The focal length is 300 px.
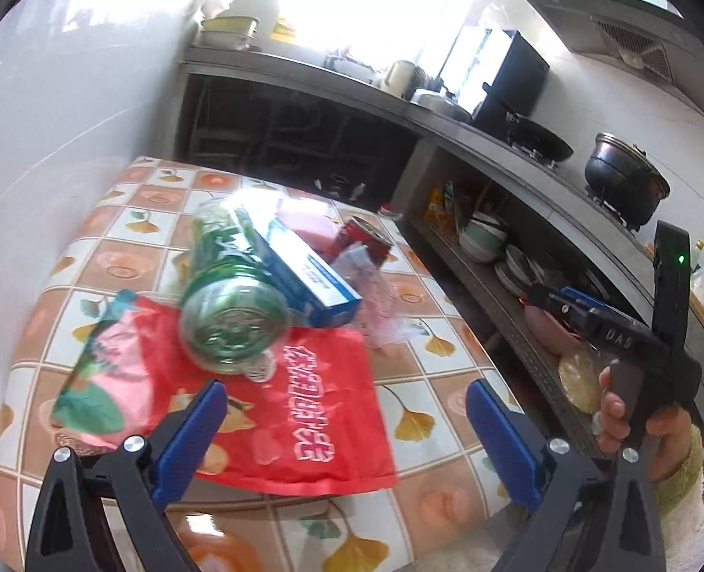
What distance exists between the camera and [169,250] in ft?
1.079

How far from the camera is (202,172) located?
546mm

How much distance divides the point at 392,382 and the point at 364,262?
130mm

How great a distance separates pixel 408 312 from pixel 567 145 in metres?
0.972

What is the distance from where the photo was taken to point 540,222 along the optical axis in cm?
115.5

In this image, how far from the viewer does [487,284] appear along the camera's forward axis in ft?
3.002

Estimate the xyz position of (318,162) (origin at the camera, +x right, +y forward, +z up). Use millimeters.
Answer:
(-175, 1510, 668)

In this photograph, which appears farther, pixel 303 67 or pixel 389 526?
pixel 303 67

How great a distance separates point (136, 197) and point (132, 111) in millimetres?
302

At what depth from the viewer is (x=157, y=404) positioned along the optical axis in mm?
138

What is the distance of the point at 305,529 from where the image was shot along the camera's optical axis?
0.158 m

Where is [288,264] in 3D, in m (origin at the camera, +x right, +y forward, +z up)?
(-0.061, 0.282, 0.021)

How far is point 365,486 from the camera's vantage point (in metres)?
0.164

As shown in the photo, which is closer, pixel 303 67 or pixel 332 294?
pixel 332 294

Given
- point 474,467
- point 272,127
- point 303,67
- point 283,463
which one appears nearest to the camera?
point 283,463

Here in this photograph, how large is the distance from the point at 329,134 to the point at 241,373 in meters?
1.494

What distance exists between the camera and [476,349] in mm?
405

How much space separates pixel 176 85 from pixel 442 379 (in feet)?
4.097

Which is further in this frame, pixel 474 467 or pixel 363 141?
pixel 363 141

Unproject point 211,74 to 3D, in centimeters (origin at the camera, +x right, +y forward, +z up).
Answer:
(-52.2, 82.6, 81.6)

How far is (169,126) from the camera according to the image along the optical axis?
2.892ft

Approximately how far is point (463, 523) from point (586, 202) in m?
0.685

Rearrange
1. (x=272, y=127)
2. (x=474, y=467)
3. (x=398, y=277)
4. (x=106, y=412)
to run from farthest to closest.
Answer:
(x=272, y=127)
(x=398, y=277)
(x=474, y=467)
(x=106, y=412)
